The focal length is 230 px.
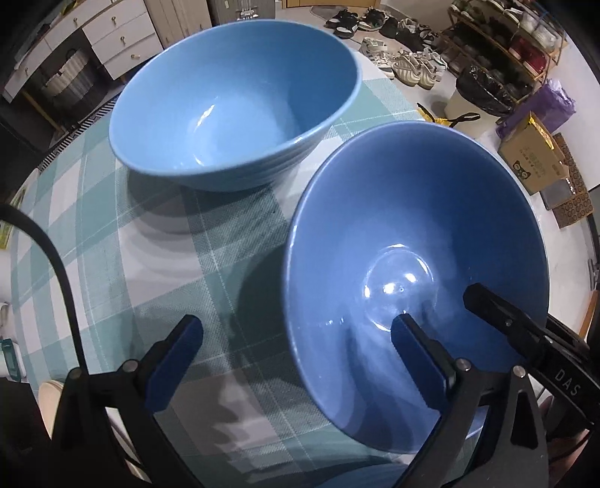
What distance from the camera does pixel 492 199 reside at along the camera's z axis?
0.106 meters

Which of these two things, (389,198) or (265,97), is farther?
(265,97)

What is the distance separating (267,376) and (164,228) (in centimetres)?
14.7

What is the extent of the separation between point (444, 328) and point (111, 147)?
9.59 inches

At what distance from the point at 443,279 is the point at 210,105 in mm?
248

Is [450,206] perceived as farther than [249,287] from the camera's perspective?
No

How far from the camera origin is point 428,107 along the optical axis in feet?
2.461

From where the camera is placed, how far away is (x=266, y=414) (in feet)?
0.473

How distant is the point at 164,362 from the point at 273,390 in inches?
4.20

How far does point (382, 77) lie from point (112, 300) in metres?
0.396

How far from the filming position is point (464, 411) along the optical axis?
0.042 metres

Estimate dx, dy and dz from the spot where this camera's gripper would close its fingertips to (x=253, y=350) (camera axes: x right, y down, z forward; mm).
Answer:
(-32, 39, 23)

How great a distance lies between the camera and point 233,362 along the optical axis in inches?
5.96

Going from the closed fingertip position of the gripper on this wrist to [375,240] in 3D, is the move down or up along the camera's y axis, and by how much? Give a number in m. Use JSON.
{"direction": "up", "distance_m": 0.040}

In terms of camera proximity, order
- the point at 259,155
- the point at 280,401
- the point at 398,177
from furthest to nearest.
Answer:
the point at 280,401
the point at 398,177
the point at 259,155

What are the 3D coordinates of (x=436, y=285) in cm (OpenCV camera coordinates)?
(10.0, 2.6, 14.2)

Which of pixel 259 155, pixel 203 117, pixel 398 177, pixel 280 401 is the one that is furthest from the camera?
pixel 203 117

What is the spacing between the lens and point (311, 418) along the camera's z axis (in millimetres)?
145

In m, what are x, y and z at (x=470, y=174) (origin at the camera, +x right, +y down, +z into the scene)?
(0.108, -0.047, 0.109)

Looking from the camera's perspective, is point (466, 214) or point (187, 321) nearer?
point (187, 321)

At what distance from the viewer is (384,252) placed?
148 millimetres

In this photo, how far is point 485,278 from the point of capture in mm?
122

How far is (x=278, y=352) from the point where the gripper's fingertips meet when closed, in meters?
0.048

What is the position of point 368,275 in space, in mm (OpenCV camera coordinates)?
(46, 17, 144)

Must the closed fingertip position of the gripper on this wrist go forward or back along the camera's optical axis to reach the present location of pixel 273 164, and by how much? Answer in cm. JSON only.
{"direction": "back", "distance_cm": 2.5}

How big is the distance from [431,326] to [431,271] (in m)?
0.039

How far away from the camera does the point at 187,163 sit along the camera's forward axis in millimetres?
166
